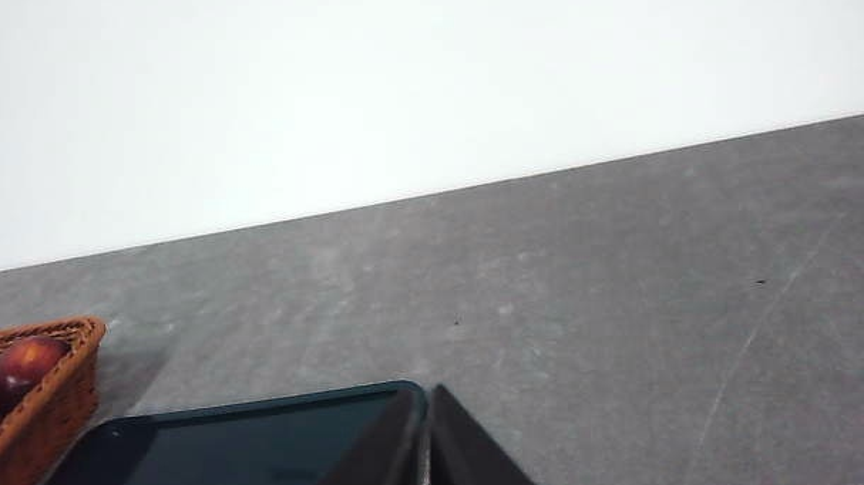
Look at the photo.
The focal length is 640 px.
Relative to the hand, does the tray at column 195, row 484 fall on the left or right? left
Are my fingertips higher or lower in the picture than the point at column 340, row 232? lower
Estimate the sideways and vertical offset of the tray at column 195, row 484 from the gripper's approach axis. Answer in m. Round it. 0.15 left and 0.22 down
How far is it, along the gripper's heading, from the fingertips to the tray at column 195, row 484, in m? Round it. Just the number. 0.23
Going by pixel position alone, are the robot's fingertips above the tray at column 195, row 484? yes
